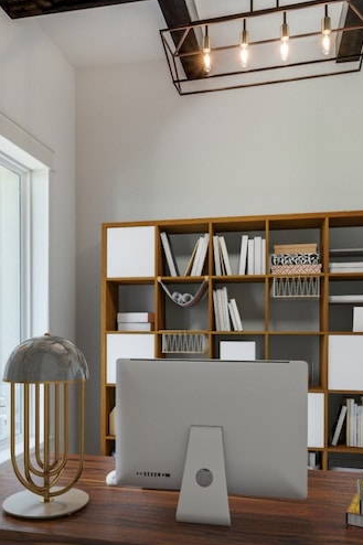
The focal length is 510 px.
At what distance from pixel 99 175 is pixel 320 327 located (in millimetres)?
2056

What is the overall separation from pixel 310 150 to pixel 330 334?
138 cm

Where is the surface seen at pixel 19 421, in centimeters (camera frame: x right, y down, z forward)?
(-112, 103, 341)

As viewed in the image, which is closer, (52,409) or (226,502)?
(226,502)

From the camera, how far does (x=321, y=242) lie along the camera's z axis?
3.51 metres

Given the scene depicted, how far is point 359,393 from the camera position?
10.7ft

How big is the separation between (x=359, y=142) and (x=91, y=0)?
6.55 feet

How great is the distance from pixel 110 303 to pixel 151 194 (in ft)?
3.07

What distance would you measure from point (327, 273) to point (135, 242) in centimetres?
130

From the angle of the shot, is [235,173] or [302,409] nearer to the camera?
[302,409]

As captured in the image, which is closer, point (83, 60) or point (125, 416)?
point (125, 416)

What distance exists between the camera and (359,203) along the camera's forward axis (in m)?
3.69

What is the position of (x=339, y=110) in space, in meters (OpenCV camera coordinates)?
(1.12, -1.13, 3.77)

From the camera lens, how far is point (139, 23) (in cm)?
359

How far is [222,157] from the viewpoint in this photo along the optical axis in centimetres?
390

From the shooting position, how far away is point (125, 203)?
4.05m

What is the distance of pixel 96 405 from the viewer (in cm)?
397

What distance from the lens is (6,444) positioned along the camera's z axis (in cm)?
315

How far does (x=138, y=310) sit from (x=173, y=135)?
53.7 inches

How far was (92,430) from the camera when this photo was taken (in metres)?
3.91

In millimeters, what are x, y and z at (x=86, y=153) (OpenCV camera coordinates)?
(-756, -926, 4145)
